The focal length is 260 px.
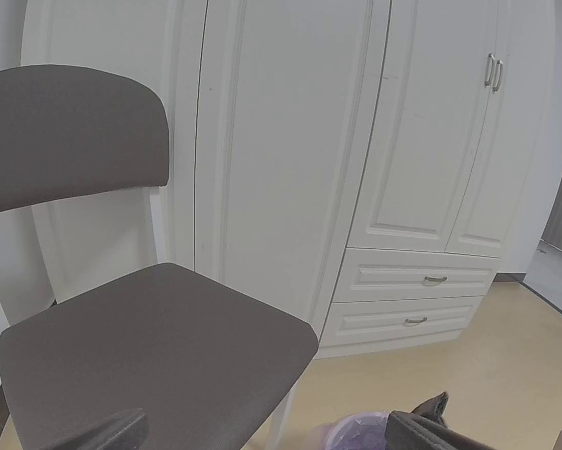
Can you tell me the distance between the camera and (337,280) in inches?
29.70

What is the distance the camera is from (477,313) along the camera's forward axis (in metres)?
1.354

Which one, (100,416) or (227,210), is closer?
(100,416)

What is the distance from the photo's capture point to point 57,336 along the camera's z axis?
0.266 m

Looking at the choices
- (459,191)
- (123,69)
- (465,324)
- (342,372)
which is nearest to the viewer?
(123,69)

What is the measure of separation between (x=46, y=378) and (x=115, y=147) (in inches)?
14.19

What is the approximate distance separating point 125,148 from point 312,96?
0.396 m

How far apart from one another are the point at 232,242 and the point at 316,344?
1.167ft

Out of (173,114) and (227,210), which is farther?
(227,210)

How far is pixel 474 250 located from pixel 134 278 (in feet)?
3.548

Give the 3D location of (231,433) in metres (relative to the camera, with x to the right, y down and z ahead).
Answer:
(-0.046, 0.197, 0.198)

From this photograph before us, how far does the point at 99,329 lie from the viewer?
0.297 m

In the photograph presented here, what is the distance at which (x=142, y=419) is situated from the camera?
7.2cm

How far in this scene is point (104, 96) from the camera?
14.36 inches

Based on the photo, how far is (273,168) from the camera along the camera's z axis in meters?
0.605

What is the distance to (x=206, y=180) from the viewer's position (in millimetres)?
575

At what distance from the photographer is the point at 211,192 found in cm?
58.6

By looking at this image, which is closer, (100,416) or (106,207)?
(100,416)

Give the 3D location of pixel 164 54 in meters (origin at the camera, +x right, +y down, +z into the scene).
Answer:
(-0.221, -0.351, 0.470)

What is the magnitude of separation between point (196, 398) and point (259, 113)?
21.02 inches

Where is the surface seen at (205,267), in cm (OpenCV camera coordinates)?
(-18.9, 10.4, 64.0)

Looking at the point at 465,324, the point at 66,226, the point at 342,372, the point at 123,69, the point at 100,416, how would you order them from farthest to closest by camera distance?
the point at 465,324, the point at 342,372, the point at 66,226, the point at 123,69, the point at 100,416

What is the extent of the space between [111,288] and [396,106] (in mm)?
739
